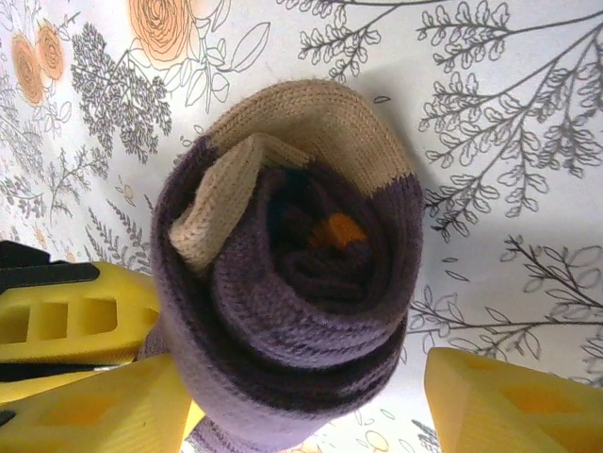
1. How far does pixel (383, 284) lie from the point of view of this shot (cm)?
7.8cm
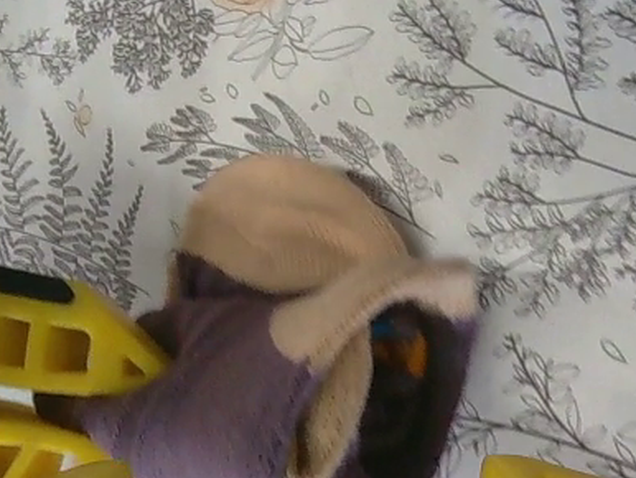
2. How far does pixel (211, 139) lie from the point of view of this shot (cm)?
20.5cm
